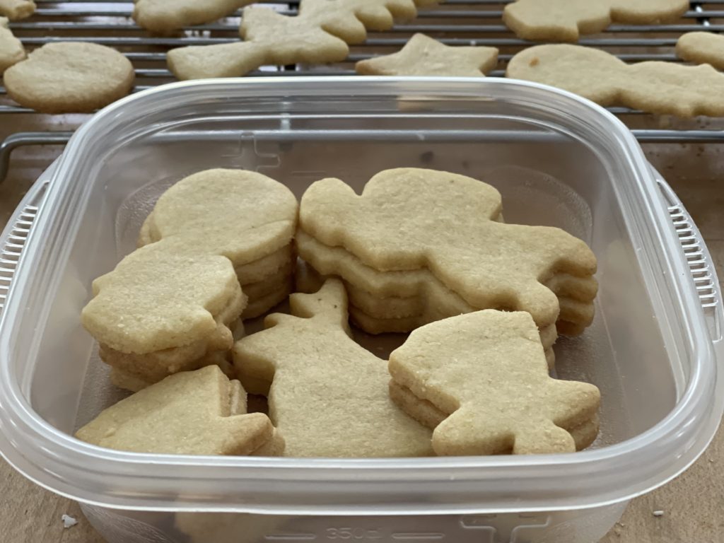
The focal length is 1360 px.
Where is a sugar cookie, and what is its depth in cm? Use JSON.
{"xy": [491, 388], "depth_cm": 29.0}
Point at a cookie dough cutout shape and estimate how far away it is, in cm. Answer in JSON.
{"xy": [447, 237], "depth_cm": 32.7}
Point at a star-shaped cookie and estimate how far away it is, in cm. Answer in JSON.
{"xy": [431, 60], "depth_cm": 41.3}
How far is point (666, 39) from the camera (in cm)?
44.6
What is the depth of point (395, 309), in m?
0.330
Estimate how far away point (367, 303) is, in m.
0.330
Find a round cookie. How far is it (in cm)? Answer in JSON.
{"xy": [69, 78], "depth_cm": 39.9}
